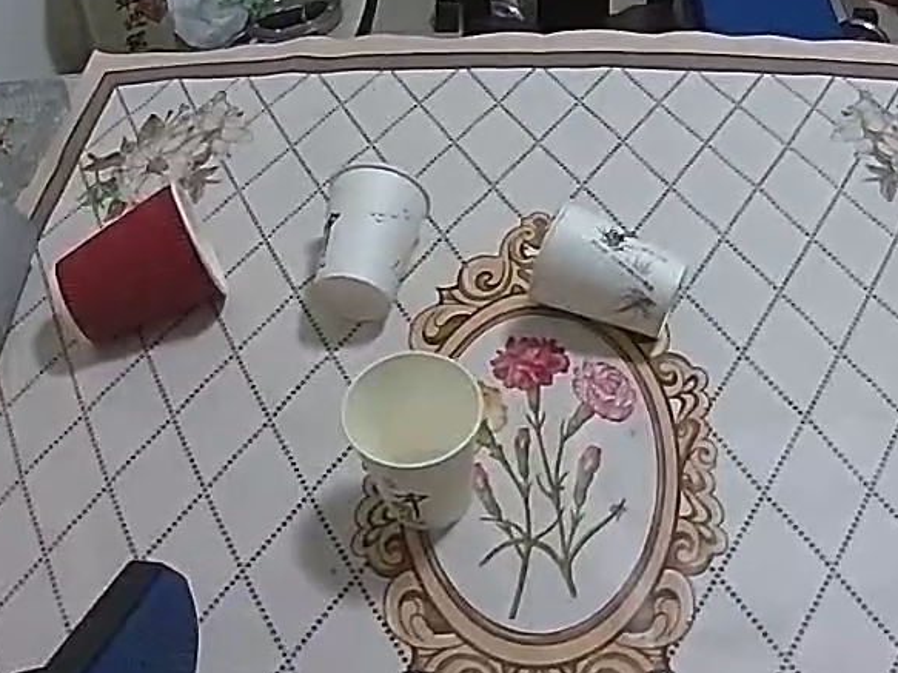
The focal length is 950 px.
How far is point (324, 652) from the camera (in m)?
0.49
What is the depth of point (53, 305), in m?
0.64
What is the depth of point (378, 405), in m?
0.50
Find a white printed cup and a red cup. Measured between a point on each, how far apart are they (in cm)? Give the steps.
White printed cup: pixel (598, 271), depth ≈ 60.4 cm
Red cup: pixel (145, 264), depth ≈ 58.5 cm
Difference in the image plane ≈ 30.2 cm
Depth difference = 60.4 − 58.5 = 1.9 cm
Distance = √(difference in the image plane² + depth difference²) = √(30.2² + 1.9²) = 30.3 cm
